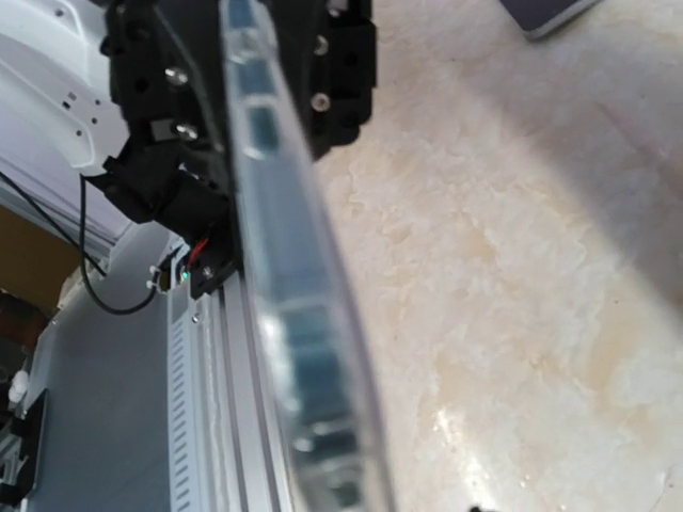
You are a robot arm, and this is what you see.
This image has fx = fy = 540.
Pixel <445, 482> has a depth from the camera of 26.4 cm.
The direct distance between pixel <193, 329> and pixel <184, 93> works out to 36.7 cm.
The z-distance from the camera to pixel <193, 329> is 51.1 cm.
